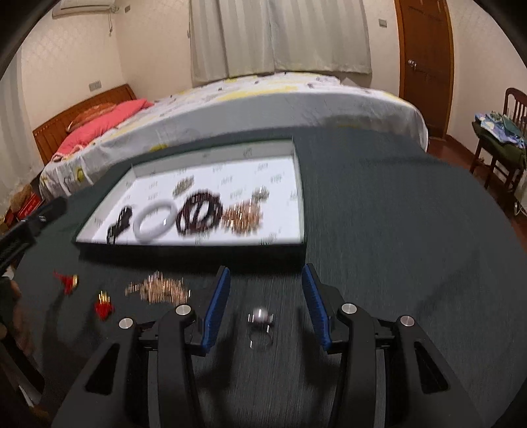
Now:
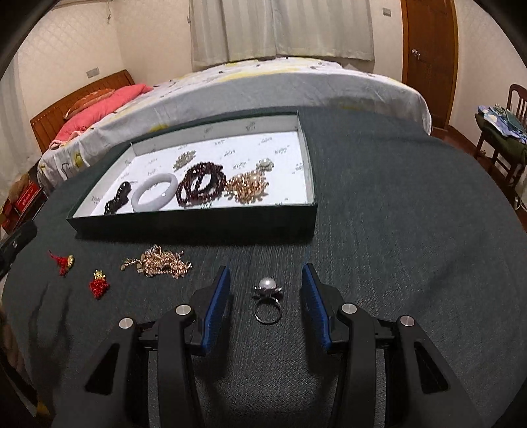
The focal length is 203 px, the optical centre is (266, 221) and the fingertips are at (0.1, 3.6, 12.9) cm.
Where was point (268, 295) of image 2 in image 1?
[261, 322]
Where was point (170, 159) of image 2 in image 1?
[170, 183]
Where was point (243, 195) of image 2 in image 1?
[239, 226]
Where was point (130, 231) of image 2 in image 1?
[133, 256]
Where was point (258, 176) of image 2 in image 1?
[253, 207]
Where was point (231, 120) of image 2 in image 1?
[228, 145]
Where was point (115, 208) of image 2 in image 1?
[117, 233]
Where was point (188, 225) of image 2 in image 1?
[188, 254]
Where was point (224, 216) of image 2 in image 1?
[221, 247]
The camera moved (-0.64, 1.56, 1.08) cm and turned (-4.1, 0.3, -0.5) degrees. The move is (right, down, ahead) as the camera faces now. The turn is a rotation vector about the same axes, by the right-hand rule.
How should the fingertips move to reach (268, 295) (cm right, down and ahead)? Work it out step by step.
Same point in image 1: (261, 322)
Lens distortion: small
Without the rotation = (261, 322) rotated by (4.1, -0.3, 0.5) degrees = (259, 304)
Parallax in x = 259 - 268 = -9 px, too small to triangulate
Depth by eye ≈ 12.8 cm
Right of the camera ≈ 0.1 cm
Down from the camera ≈ 4.9 cm
From the fingertips = (right, down, depth) - fingertips = (0.1, 4.9, 12.8) - (0.1, 3.6, 12.9) = (0.0, 1.3, -0.1) cm
Between the fingers? maybe
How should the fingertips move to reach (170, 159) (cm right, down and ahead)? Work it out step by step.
Same point in image 1: (170, 183)
Lens distortion: too large to triangulate
Depth by eye ≈ 29.6 cm
Right of the camera ≈ -15.8 cm
Down from the camera ≈ -10.2 cm
From the fingertips = (right, down, depth) - fingertips = (-15.8, -10.2, 29.6) - (0.1, 3.6, 12.9) = (-15.9, -13.8, 16.7) cm
Between the fingers? no
